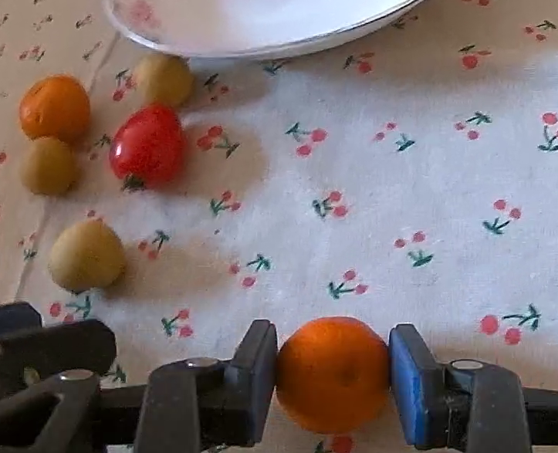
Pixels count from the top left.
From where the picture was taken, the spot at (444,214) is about 7.7 inches away.
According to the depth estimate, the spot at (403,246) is 7.7 inches from the camera.
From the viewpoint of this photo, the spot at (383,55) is 9.2 inches away.
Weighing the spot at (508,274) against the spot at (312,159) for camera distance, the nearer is the spot at (508,274).
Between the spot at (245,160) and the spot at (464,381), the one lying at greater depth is the spot at (245,160).
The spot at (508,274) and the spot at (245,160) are 4.3 inches apart.
